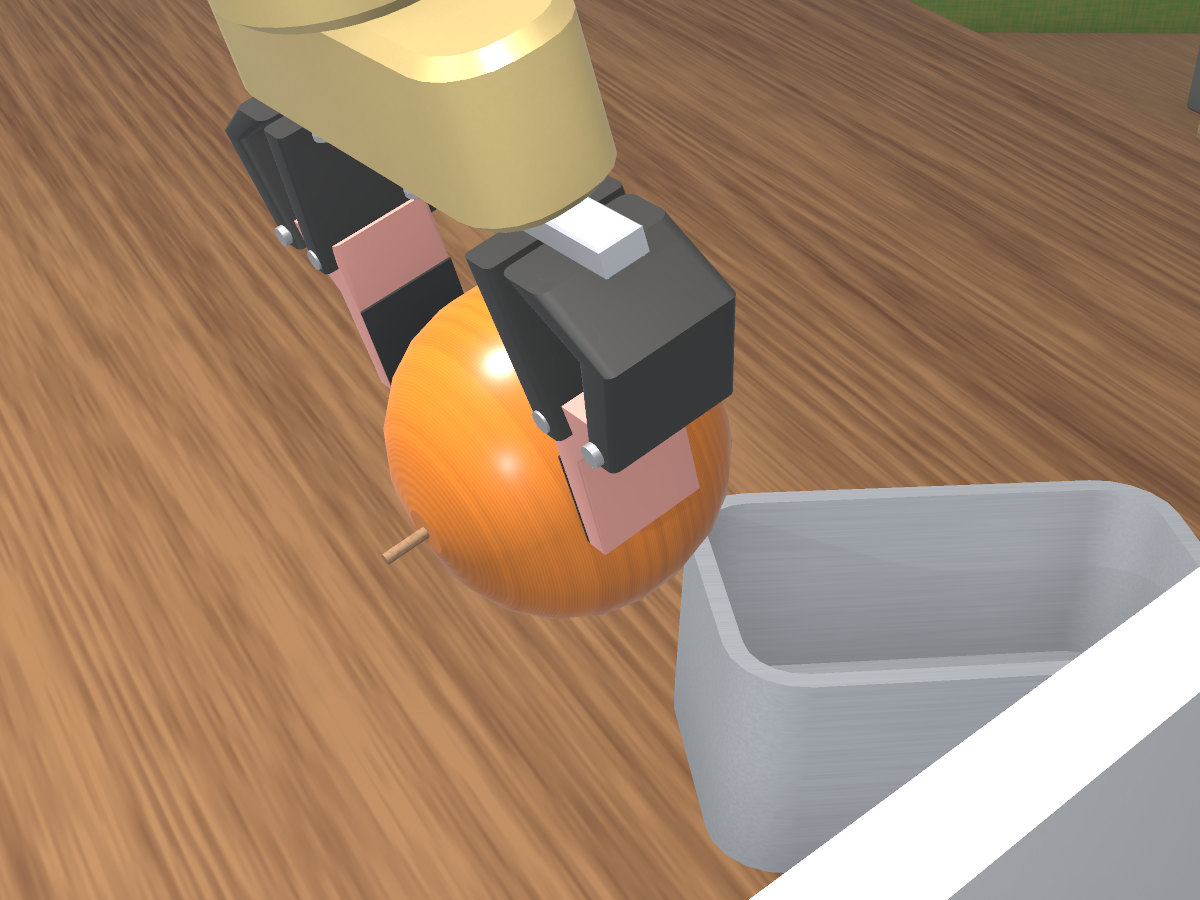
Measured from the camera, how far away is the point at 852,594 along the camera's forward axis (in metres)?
0.557

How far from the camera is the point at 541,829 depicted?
0.504 m

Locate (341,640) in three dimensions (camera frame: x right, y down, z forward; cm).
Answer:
(-8.2, 6.0, 57.5)

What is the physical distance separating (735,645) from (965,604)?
120mm

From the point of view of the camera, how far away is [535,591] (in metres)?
0.360

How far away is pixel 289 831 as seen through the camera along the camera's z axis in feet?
1.639

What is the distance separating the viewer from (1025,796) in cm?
19.3

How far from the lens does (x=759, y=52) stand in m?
1.092

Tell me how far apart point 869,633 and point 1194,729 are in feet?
1.158

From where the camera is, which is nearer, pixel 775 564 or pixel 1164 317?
pixel 775 564

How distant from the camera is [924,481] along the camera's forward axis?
2.205ft

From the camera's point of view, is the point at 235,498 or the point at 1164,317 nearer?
the point at 235,498

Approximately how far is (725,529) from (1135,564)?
0.128m

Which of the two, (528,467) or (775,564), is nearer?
(528,467)

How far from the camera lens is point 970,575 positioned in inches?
22.03

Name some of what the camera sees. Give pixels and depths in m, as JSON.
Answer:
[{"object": "bin", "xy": [889, 613], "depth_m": 0.563}]

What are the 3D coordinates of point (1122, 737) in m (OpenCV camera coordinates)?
(0.058, 0.032, 0.202)

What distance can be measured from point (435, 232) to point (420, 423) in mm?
52
